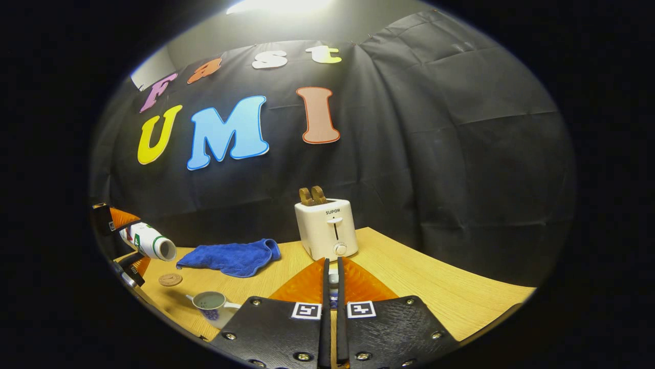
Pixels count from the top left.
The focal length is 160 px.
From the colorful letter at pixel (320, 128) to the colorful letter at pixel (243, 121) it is 32 centimeters.
